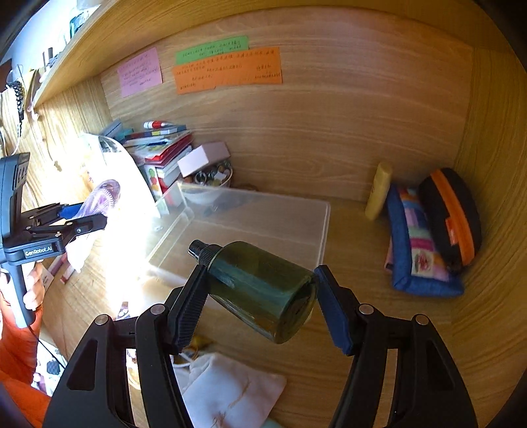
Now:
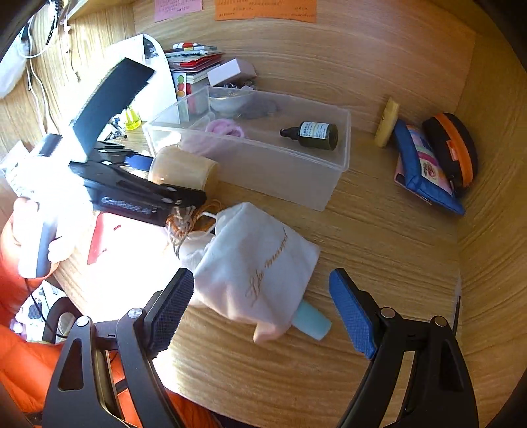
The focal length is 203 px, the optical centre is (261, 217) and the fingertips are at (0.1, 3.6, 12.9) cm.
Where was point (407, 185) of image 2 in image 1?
[395, 286]
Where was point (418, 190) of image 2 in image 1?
[407, 289]
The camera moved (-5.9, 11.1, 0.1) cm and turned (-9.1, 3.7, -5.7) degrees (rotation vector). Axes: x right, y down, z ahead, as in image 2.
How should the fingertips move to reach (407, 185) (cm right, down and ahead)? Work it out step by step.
Match in image 1: (395, 286)
Lens distortion: too large to triangulate
Estimated depth ≈ 22.6 cm
Right of the camera ≈ 20.3 cm
Down from the camera ≈ -4.4 cm
Offset = (right, down, depth) - fingertips = (20.3, -4.4, 22.6) - (0.1, 3.6, 12.9) = (20.2, -8.0, 9.7) cm
Between the fingers? no
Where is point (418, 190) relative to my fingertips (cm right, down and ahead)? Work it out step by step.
Match in image 1: (407, 289)
Lens distortion: too large to triangulate
Estimated depth ≈ 21.7 cm
Right of the camera ≈ 21.7 cm
Down from the camera ≈ -3.8 cm
Offset = (right, down, depth) - fingertips = (21.7, -3.8, 21.7) - (0.1, 3.6, 12.9) = (21.6, -7.4, 8.8) cm
Between the fingers? no
